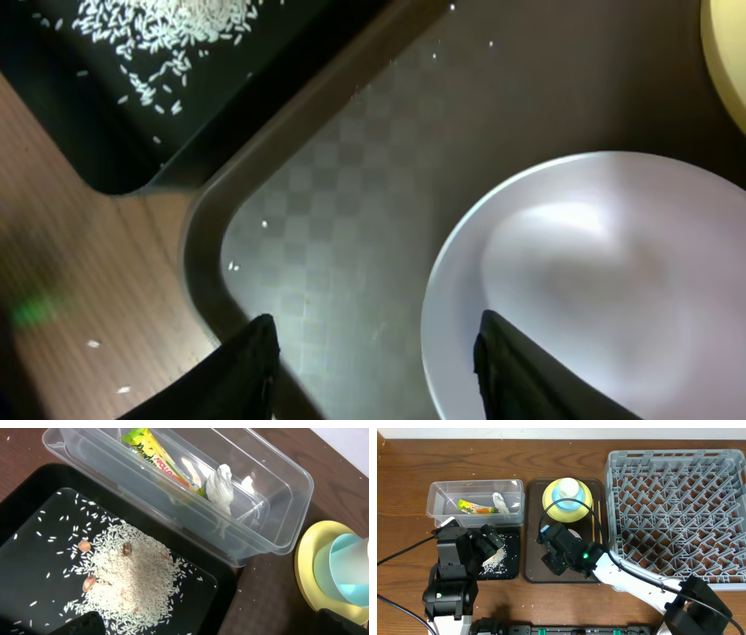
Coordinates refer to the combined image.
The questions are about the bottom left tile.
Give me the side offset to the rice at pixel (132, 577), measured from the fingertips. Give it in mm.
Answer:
93 millimetres to the left.
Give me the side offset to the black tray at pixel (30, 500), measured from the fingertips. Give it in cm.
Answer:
20.1 centimetres to the left.
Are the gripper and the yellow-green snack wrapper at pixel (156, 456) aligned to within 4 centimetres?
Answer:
No.
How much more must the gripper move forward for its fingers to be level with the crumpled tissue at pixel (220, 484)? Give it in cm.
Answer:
25.9 centimetres.
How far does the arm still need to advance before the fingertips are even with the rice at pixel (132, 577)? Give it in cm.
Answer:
16.6 centimetres.
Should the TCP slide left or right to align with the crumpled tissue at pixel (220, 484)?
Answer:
Right.
